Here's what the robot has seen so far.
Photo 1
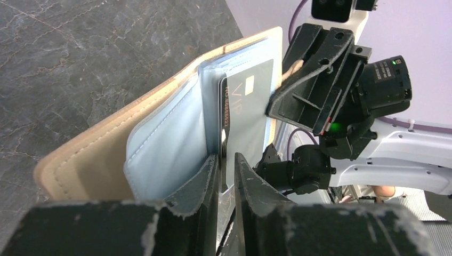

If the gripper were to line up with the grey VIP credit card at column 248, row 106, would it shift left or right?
Right.
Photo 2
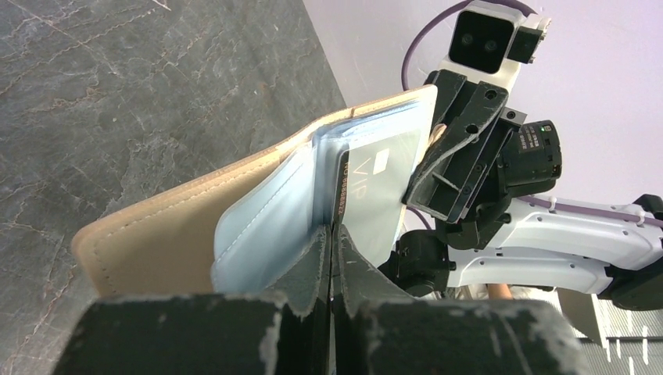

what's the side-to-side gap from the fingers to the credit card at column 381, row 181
0.9 inches right.
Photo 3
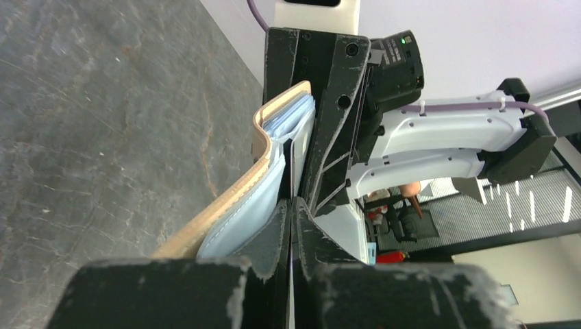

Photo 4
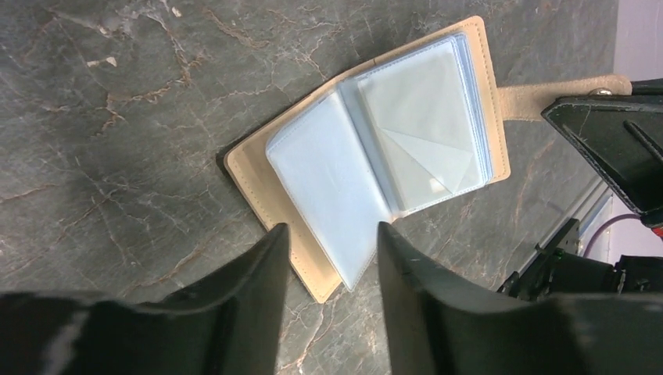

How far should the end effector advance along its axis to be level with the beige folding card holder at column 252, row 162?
1.2 inches.
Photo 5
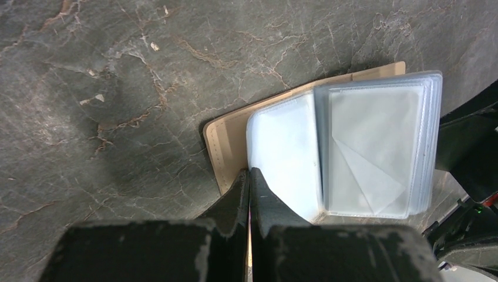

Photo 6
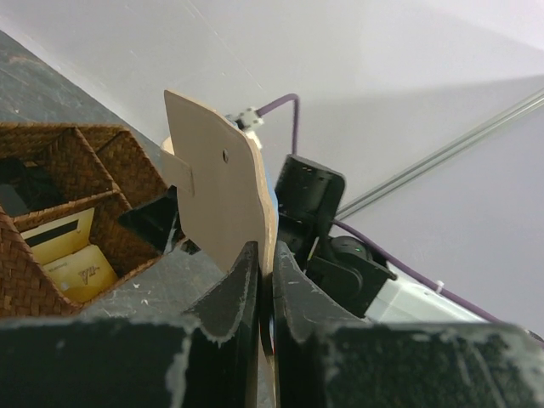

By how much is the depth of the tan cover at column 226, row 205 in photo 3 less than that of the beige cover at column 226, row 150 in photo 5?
1.5 inches.
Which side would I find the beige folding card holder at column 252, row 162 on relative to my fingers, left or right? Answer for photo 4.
Left.
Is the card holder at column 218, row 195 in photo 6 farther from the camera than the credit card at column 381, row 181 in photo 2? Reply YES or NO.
YES.
